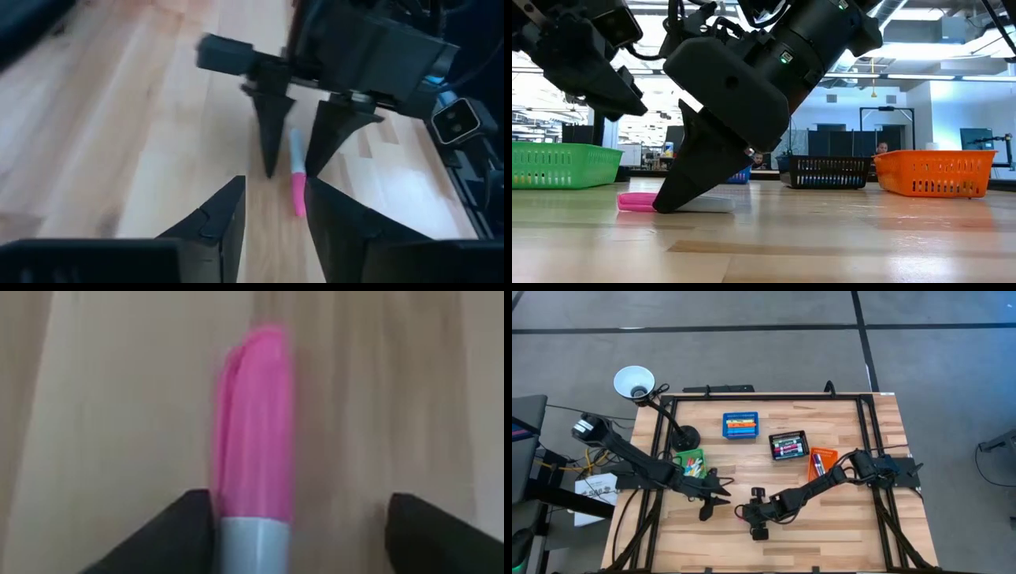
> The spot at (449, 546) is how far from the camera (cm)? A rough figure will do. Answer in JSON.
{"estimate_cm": 8}
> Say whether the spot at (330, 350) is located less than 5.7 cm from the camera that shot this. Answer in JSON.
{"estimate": false}
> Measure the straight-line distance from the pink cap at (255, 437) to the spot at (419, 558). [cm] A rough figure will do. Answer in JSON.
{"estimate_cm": 3}
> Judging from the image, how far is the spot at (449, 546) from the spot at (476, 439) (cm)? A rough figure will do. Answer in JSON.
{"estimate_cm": 4}
